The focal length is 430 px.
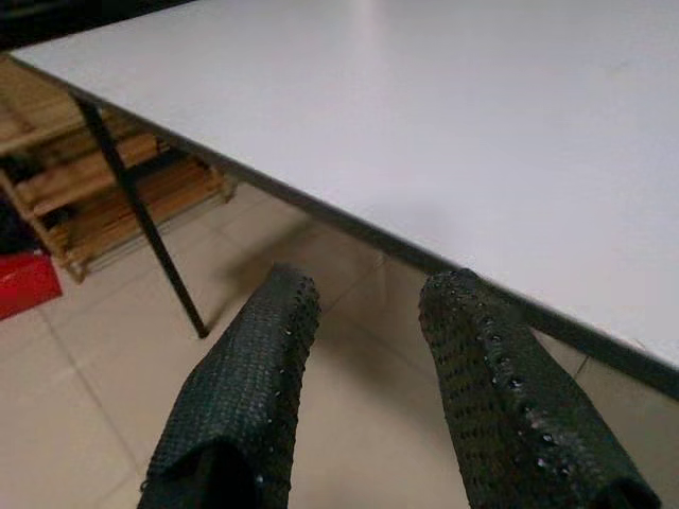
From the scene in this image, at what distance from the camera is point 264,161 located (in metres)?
0.314

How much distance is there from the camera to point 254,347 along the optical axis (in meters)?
0.066

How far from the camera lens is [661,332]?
173 millimetres

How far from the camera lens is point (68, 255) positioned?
48.51 inches

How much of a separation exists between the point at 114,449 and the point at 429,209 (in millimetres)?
936

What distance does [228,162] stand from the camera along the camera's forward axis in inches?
13.07

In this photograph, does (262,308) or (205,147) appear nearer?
(262,308)

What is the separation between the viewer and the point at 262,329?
0.070 m

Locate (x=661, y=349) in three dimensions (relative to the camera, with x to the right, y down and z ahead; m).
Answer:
(0.124, 0.038, 0.167)

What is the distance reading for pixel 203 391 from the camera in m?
0.060

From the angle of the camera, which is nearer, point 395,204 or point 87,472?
point 395,204

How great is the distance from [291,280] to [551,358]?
4.7 centimetres

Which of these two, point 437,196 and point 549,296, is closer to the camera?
point 549,296

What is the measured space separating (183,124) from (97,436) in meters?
0.818

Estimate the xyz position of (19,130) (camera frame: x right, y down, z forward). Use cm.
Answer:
(-80.2, -29.8, 107.2)

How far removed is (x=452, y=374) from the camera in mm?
88

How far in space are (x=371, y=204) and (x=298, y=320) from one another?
0.611 feet

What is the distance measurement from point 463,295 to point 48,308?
1.414 metres

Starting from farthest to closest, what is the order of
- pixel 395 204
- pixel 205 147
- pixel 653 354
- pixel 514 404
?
pixel 205 147 > pixel 395 204 > pixel 653 354 > pixel 514 404

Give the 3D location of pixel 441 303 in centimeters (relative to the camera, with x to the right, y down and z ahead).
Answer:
(2.1, 1.1, 9.0)

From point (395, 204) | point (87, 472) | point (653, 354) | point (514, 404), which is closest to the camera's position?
point (514, 404)

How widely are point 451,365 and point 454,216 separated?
0.161 meters

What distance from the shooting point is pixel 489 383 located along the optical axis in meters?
0.067
